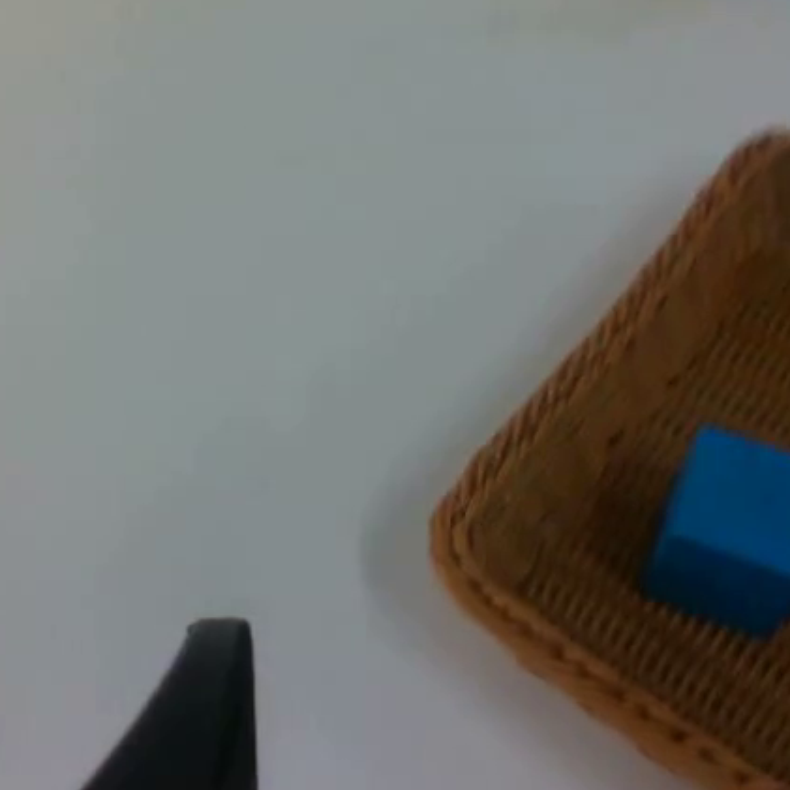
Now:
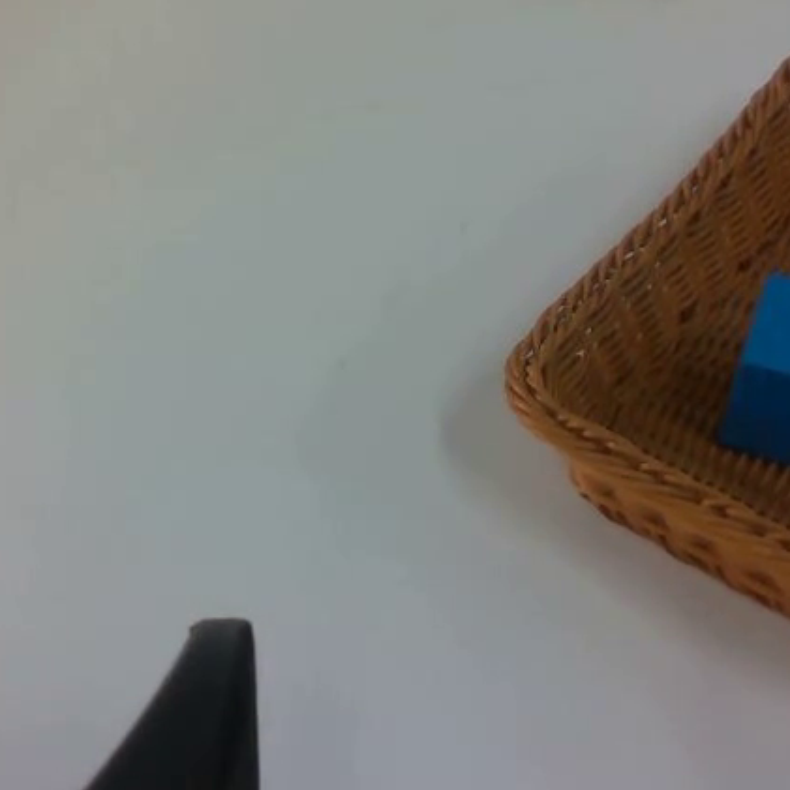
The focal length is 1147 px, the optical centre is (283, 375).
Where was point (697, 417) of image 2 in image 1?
[620, 556]
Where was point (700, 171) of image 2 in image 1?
[637, 288]
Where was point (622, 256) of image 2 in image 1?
[554, 390]
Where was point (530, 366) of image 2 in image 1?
[456, 527]
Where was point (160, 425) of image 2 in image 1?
[61, 538]
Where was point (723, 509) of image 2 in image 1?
[644, 708]
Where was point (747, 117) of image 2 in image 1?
[689, 226]
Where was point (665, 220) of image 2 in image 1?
[600, 347]
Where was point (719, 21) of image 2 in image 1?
[664, 73]
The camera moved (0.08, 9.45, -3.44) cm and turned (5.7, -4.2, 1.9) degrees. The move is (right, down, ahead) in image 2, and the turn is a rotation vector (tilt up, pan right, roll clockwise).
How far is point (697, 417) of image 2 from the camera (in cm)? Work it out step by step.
Match in image 1: (620, 556)
Lens distortion: small
With the camera's turn undone = (620, 556) rotated by (-5.7, 4.2, -1.9) degrees = (730, 668)
Shift in y = 668 − 417 = 251 px
Pixels from centre = 668 − 375 = 293 px
Depth = (focal length × move down − pixels from centre × move ahead) / shift = (1147 × 9.45 − 293 × (-3.44)) / 251 = (10839.15 − (-1007.92)) / 251 = 11847.07 / 251 = 47.2 cm
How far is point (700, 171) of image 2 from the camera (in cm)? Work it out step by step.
Match in image 1: (637, 288)
Lens distortion: small
With the camera's turn undone = (637, 288) rotated by (-5.7, 4.2, -1.9) degrees = (729, 388)
Shift in y = 388 − 171 = 217 px
Pixels from centre = 388 − 375 = 13 px
Depth = (focal length × move down − pixels from centre × move ahead) / shift = (1147 × 9.45 − 13 × (-3.44)) / 217 = (10839.15 − (-44.72)) / 217 = 10883.87 / 217 = 50.2 cm
